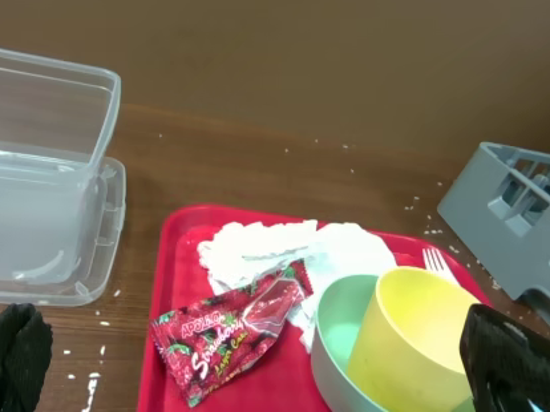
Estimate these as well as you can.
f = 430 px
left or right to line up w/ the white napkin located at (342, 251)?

right

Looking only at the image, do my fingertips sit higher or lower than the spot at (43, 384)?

higher

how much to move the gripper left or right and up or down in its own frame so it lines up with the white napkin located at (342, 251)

right by 7.4 centimetres, then down by 15.1 centimetres

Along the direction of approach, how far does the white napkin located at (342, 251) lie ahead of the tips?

23.4 centimetres

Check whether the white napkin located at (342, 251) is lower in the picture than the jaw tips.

no

